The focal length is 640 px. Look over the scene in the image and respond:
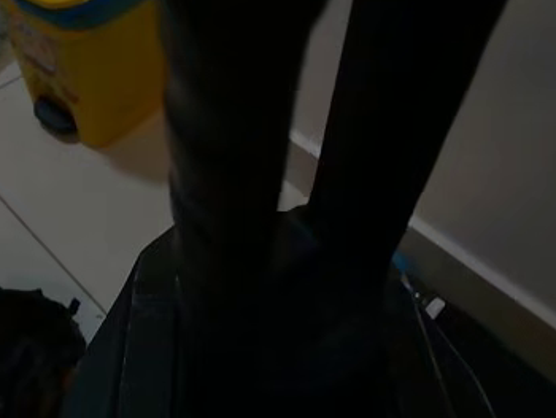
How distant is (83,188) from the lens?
895 millimetres

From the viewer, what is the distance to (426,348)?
7.5 cm

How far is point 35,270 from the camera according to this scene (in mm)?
811

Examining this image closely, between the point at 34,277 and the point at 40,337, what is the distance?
147mm

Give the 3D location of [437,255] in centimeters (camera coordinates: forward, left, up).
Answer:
(79.8, -19.0, -5.4)

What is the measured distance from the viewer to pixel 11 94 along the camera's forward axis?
99.2 cm

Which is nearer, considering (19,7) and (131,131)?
(19,7)

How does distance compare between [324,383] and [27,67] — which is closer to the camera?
[324,383]

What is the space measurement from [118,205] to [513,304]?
51.9cm

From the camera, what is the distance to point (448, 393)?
73 millimetres

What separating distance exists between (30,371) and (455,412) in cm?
66.1

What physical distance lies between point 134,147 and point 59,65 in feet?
0.590

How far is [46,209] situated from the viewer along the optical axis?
0.869m

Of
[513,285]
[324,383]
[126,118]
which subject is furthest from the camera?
[126,118]

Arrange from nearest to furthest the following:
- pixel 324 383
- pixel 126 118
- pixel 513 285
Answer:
1. pixel 324 383
2. pixel 513 285
3. pixel 126 118

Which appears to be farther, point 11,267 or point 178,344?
point 11,267

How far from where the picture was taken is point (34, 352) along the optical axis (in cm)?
66.7

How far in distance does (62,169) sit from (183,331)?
0.899m

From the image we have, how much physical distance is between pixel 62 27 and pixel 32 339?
378 mm

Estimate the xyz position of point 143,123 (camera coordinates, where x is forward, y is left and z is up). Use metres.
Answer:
(0.979, 0.212, 0.136)

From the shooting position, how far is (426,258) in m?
0.812

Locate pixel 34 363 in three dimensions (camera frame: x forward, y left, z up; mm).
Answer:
(656, 258, -163)

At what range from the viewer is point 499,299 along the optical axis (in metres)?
0.770
